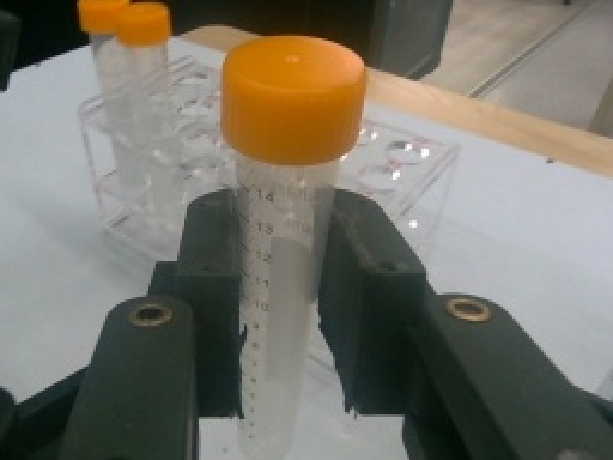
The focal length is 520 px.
The image puts the orange cap at (293, 104) at a depth of 61 millimetres.
The distance from the camera to the point at (377, 303) is 76 millimetres.
The z-distance from the camera to the point at (604, 56) is 2423 millimetres.
